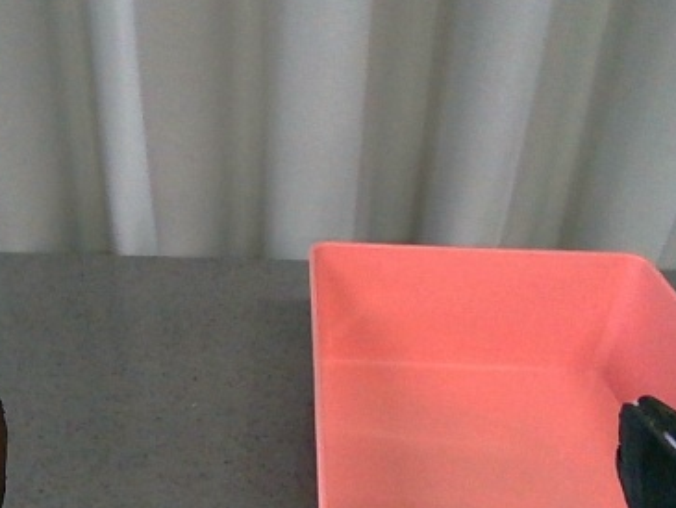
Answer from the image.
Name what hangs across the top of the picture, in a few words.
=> a pale grey curtain
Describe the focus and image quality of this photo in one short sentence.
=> The image is somewhat soft and grainy, with low fine detail.
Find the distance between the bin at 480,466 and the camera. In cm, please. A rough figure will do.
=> Approximately 51 cm.
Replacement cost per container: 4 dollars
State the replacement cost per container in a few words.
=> 4 dollars
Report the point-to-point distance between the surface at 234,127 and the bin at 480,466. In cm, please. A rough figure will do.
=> Approximately 37 cm.
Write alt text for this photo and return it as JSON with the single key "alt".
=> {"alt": "An empty coral-red plastic bin on a speckled dark grey surface in front of a pale curtain."}
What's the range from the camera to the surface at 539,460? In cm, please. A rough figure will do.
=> Approximately 52 cm.
